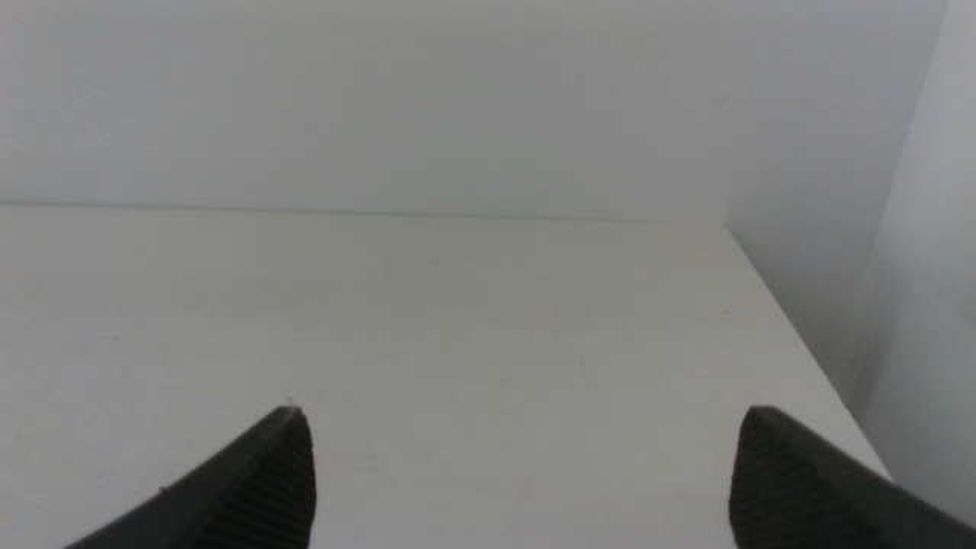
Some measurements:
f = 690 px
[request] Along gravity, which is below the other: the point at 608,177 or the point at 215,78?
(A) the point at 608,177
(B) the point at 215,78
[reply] (A) the point at 608,177
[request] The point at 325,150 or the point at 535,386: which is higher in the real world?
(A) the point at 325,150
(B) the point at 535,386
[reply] (A) the point at 325,150
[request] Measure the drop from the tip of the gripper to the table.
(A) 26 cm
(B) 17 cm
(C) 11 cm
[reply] (B) 17 cm
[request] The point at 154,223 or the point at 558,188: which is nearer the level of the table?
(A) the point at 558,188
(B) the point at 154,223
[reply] (B) the point at 154,223
